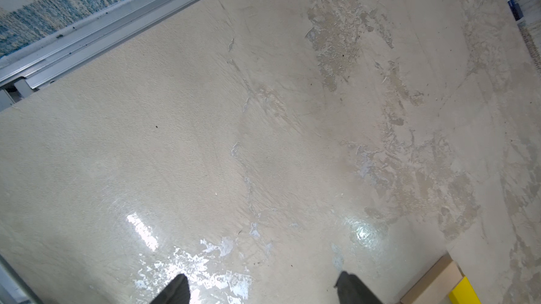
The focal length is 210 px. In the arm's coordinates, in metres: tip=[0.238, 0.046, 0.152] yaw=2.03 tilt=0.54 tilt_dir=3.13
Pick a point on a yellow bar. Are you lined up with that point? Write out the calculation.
Yellow bar: at (463, 296)
Where the gripper would land: (238, 218)
Error right in the image ≈ 0.305 m
Error up in the image ≈ -0.113 m
Image right, in the arm's axes = (cos(yaw), sin(yaw)) = (cos(2.03), sin(2.03)) = (-0.443, 0.896)
Image up, in the arm's axes = (-sin(yaw), cos(yaw)) = (-0.896, -0.443)
Move = error right × image right + error up × image up = 0.305 × (-0.443, 0.896) + (-0.113) × (-0.896, -0.443) = (-0.034, 0.323) m
Goal = tip + move = (0.238, 0.046) + (-0.034, 0.323) = (0.204, 0.369) m
Distance to move = √((-0.034)² + 0.323²) = 0.325 m
Lined up (within 0.02 m)? 0.325 ≥ 0.02, so no
